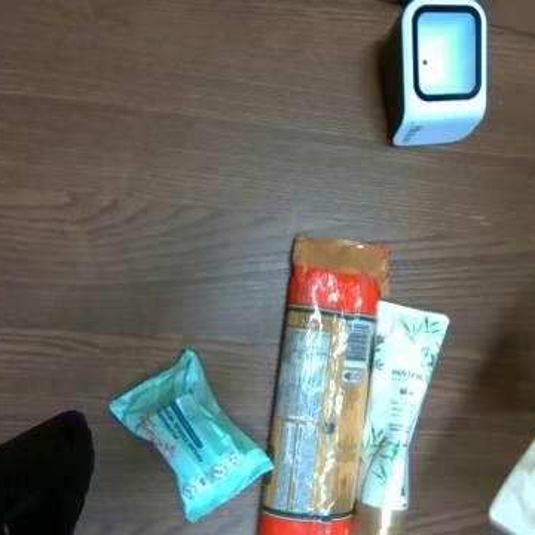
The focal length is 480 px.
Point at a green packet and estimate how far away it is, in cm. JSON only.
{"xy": [170, 413], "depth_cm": 40.3}
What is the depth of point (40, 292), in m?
0.423
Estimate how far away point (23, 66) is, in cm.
44.0
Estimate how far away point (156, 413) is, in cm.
40.3
